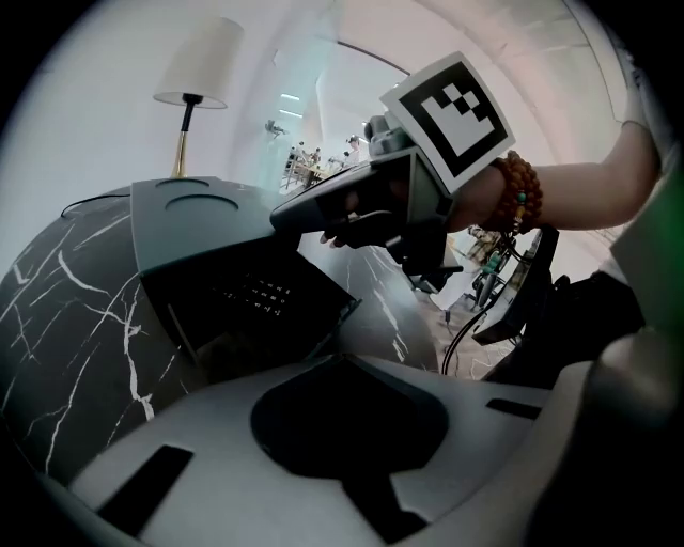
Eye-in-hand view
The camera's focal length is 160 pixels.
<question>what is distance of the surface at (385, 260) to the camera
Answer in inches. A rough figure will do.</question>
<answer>roughly 16 inches</answer>
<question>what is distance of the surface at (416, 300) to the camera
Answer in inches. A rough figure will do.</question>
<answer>roughly 12 inches</answer>
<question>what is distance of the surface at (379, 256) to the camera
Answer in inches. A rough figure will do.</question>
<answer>roughly 16 inches</answer>
